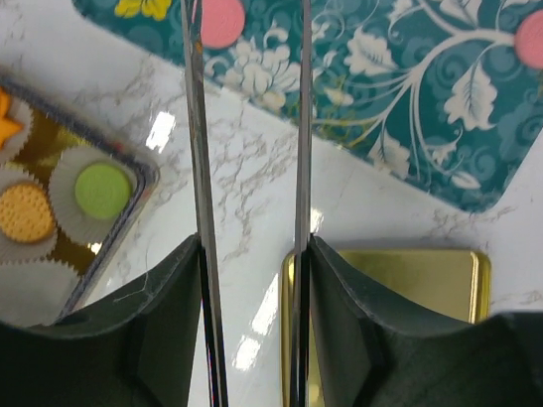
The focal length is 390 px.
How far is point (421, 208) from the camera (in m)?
0.328
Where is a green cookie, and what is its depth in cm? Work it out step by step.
Pixel: (102, 187)
Endpoints: (86, 213), (116, 168)
Apparent span = √((116 − 86)² + (213 − 168)²) = 54 px
True span ≈ 4.5 cm
Distance = focal length × true span / apparent span = 390 × 4.5 / 54 = 32.5 cm
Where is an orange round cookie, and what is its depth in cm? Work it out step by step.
Pixel: (25, 219)
Endpoints: (15, 184), (31, 243)
Apparent span = √((31 − 15)² + (243 − 184)²) = 61 px
True span ≈ 4.8 cm
Distance = focal length × true span / apparent span = 390 × 4.8 / 61 = 30.7 cm
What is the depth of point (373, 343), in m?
0.062
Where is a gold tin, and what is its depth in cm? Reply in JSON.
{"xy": [446, 281], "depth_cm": 33.4}
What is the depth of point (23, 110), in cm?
30.7
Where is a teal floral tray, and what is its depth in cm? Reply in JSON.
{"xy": [426, 94], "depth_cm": 31.2}
